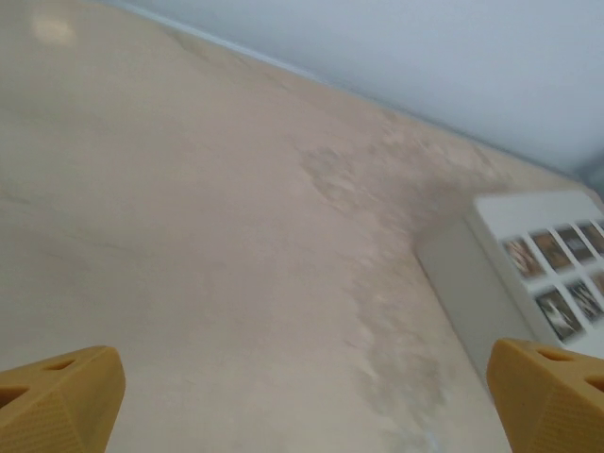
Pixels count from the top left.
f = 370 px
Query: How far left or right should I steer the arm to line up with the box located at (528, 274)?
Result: Should be 18.4 cm right.
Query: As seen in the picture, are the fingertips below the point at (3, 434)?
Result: No.
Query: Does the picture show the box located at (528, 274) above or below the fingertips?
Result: The box located at (528, 274) appears above the fingertips in the picture.
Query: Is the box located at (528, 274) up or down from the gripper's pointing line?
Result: The gripper should go down.
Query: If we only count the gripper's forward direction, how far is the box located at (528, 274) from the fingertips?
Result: Approx. 17.9 cm.
